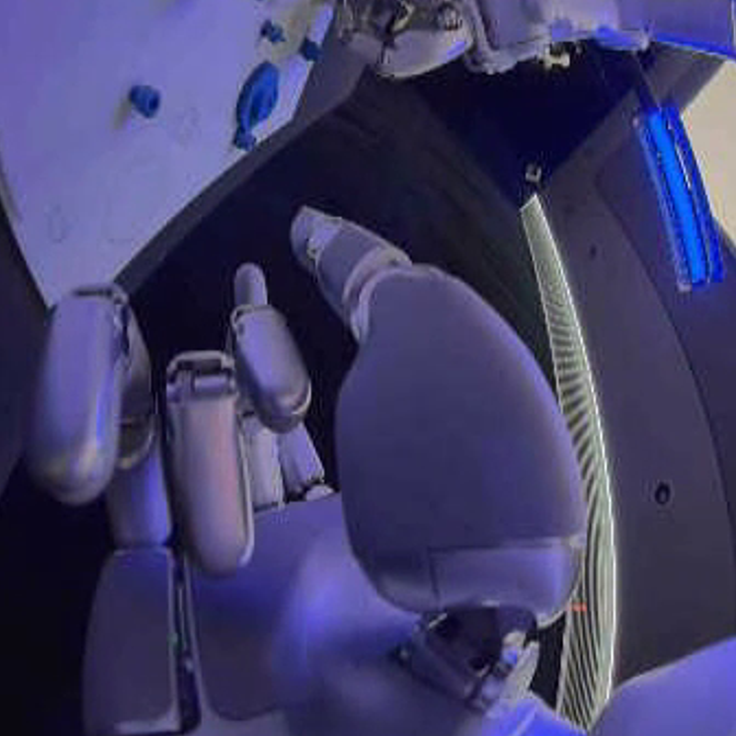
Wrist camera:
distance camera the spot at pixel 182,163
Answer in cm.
Roughly 19.4 cm from the viewpoint.
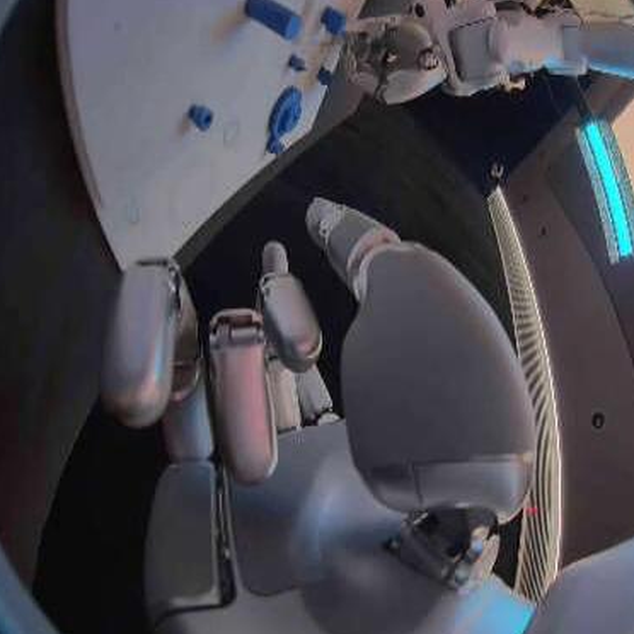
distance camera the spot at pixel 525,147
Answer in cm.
Roughly 171.8 cm from the viewpoint.
